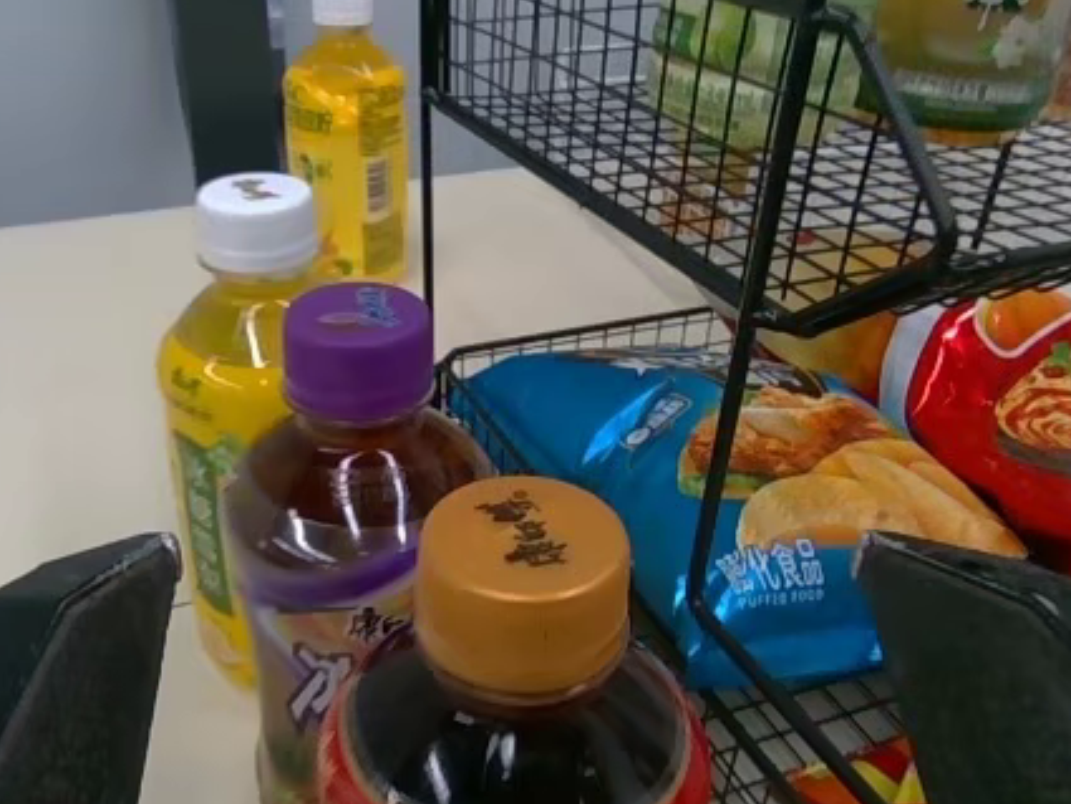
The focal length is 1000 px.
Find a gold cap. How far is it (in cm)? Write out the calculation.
Pixel: (520, 606)
Edge pixels: (414, 587), (628, 587)
Apparent size = 628 - 414 = 214 px
Real size ≈ 3.0 cm
Distance from the camera = focal length * real size / apparent size = 1000 * 3.0 / 214 = 14.0 cm
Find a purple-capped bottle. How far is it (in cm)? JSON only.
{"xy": [336, 492], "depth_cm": 20.0}
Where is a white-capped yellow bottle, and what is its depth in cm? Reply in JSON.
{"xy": [258, 218], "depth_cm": 24.0}
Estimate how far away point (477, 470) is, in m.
0.21
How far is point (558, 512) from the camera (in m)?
0.15
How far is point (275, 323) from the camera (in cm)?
25.4
